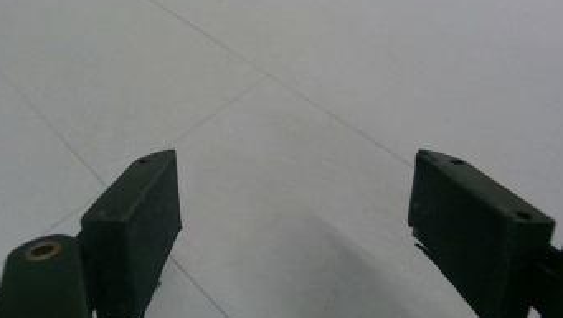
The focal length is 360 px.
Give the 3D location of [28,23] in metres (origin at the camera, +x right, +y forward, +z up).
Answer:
(-0.143, 0.192, 0.076)

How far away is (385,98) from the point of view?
0.177m

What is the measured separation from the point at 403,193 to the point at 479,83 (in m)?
0.086

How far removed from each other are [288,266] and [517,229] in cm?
7.5

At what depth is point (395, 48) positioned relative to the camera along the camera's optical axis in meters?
0.200

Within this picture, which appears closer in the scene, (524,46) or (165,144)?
(165,144)

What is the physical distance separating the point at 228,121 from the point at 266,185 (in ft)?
0.123

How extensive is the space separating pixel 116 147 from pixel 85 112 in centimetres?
2.7

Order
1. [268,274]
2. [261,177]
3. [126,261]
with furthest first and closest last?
[261,177] > [268,274] > [126,261]

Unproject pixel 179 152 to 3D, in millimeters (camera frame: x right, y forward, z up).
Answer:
(-43, 149, 3)

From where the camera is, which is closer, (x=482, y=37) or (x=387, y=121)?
(x=387, y=121)

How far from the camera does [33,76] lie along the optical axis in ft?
0.555

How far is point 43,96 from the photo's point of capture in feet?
0.532

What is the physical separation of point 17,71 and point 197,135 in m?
0.102

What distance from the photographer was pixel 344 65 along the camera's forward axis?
0.189 metres

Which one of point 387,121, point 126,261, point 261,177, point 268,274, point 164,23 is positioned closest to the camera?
point 126,261

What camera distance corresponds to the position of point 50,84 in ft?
0.546

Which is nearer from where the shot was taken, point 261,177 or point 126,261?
point 126,261

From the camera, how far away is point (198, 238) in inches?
5.05

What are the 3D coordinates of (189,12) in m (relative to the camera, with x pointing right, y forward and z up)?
(-0.055, 0.208, 0.087)

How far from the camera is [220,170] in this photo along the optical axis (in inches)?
5.73

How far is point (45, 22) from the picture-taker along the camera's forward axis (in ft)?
0.636

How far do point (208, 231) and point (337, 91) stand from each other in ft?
0.305
